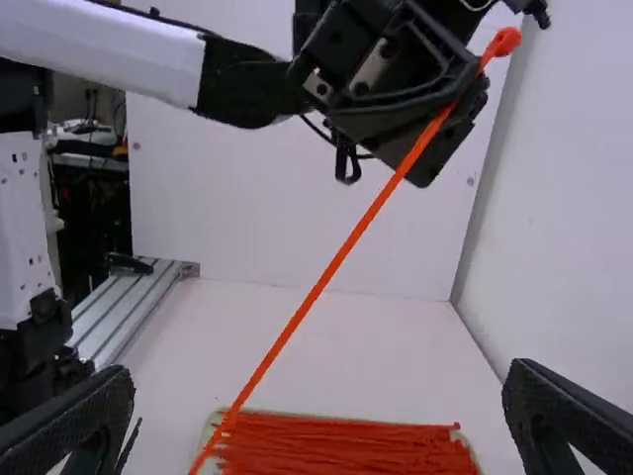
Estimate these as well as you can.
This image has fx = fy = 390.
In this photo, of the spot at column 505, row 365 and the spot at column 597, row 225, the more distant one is the spot at column 505, row 365.
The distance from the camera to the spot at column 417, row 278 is 94.1 centimeters.
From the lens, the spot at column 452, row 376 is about 70.0 centimeters away.
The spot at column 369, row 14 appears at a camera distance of 18.6 centimeters.
